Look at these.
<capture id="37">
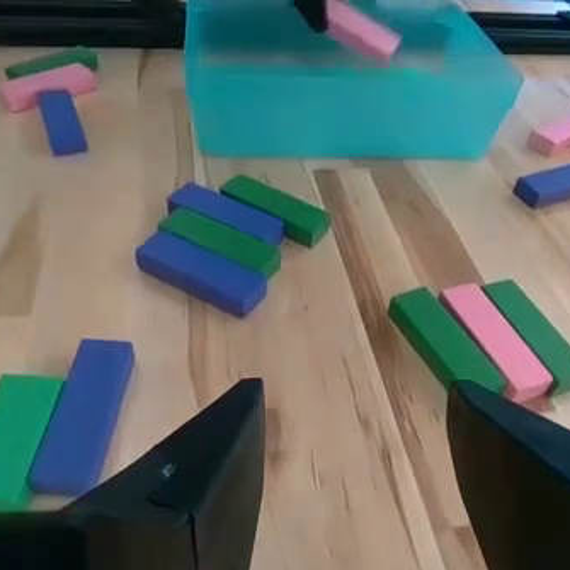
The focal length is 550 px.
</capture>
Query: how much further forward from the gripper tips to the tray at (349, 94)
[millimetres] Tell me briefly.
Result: It's 326 mm.
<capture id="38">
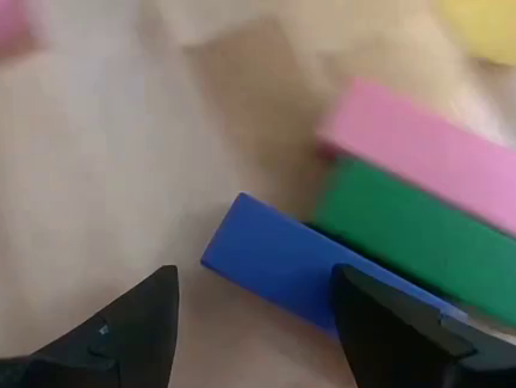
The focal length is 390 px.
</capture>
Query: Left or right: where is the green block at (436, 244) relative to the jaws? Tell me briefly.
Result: Right for the green block at (436, 244).
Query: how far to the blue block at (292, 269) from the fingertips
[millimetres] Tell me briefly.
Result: 13 mm.
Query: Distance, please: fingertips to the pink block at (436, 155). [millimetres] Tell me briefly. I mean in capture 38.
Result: Around 57 mm, I'd say.
